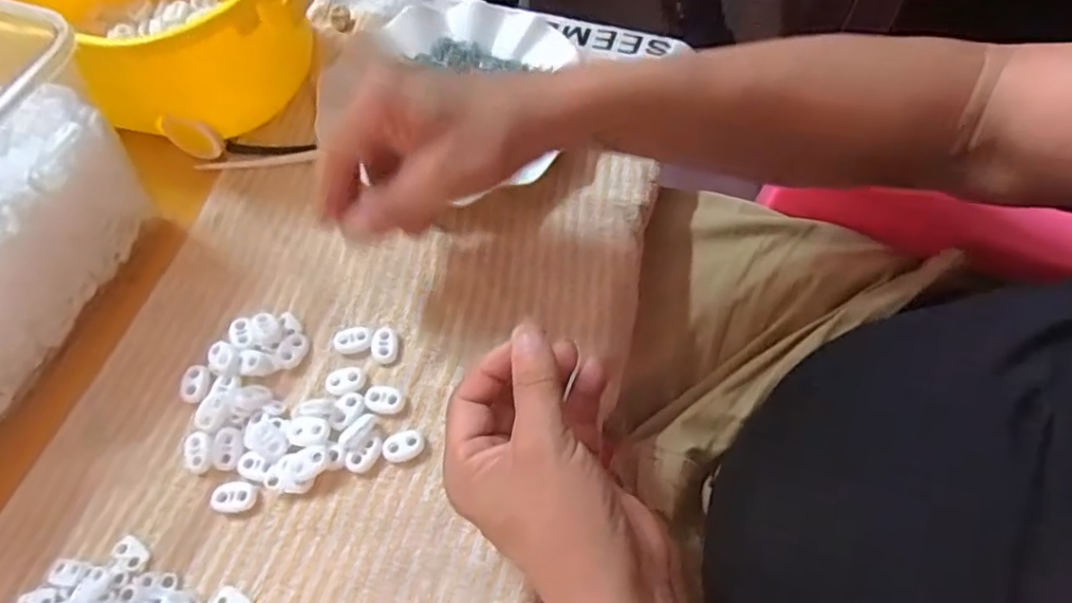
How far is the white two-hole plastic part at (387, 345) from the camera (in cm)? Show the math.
Edges: (385, 326), (385, 365)
Physical span ≈ 2.3 cm
Span in the image = 365 − 326 = 39 px
Focal length ≈ 640 px
Distance = focal length × physical span ÷ span in the image = 640 × 2.3 ÷ 39 = 37.7 cm
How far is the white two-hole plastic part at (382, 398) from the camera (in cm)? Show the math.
Edges: (364, 400), (405, 400)
Physical span ≈ 2.3 cm
Span in the image = 405 − 364 = 41 px
Distance = focal length × physical span ÷ span in the image = 640 × 2.3 ÷ 41 = 35.9 cm
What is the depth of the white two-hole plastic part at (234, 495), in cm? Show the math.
Edges: (210, 497), (258, 497)
Physical span ≈ 2.5 cm
Span in the image = 258 − 210 = 48 px
Distance = focal length × physical span ÷ span in the image = 640 × 2.5 ÷ 48 = 33.3 cm
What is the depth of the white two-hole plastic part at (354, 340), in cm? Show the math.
Edges: (331, 342), (372, 334)
Physical span ≈ 2.5 cm
Span in the image = √((372 − 331)² + (342 − 334)²) = 42 px
Distance = focal length × physical span ÷ span in the image = 640 × 2.5 ÷ 42 = 38.1 cm
